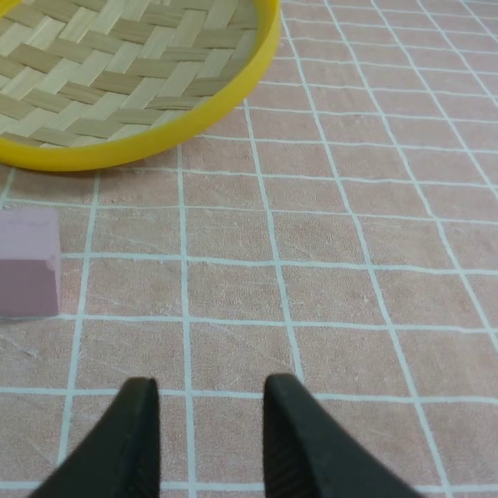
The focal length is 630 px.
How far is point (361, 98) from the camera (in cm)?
43.8
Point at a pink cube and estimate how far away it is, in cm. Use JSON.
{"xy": [16, 244], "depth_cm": 26.0}
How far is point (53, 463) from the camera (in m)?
0.228
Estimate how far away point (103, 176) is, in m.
0.355
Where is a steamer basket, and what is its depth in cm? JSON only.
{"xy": [80, 84], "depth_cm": 40.3}
